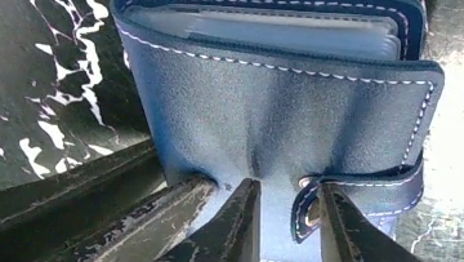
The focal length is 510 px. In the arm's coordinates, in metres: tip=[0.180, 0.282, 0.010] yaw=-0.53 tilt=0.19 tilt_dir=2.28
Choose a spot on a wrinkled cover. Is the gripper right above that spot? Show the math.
Wrinkled cover: pixel (289, 195)
Spot straight below the gripper: (291, 196)
Error right in the image ≈ -0.001 m
Error up in the image ≈ -0.001 m
Image right, in the arm's axes = (cos(yaw), sin(yaw)) = (cos(-0.53), sin(-0.53)) = (0.863, -0.506)
Image up, in the arm's axes = (-sin(yaw), cos(yaw)) = (0.506, 0.863)
Move = error right × image right + error up × image up = -0.001 × (0.863, -0.506) + (-0.001) × (0.506, 0.863) = (-0.001, 0.000) m
Goal = tip + move = (0.180, 0.282) + (-0.001, 0.000) = (0.179, 0.282) m
Length of the move = √((-0.001)² + 0.000²) = 0.001 m
Lined up (within 0.02 m)? 0.001 < 0.02, so yes
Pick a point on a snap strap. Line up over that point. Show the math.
Snap strap: pixel (364, 192)
Spot straight below the gripper: (291, 196)
Error right in the image ≈ 0.020 m
Error up in the image ≈ 0.007 m
Image right, in the arm's axes = (cos(yaw), sin(yaw)) = (cos(-0.53), sin(-0.53)) = (0.863, -0.506)
Image up, in the arm's axes = (-sin(yaw), cos(yaw)) = (0.506, 0.863)
Move = error right × image right + error up × image up = 0.020 × (0.863, -0.506) + 0.007 × (0.506, 0.863) = (0.021, -0.004) m
Goal = tip + move = (0.180, 0.282) + (0.021, -0.004) = (0.201, 0.278) m
Length of the move = √(0.021² + (-0.004)²) = 0.021 m
Lined up before the move (within 0.02 m)? 0.021 ≥ 0.02, so no
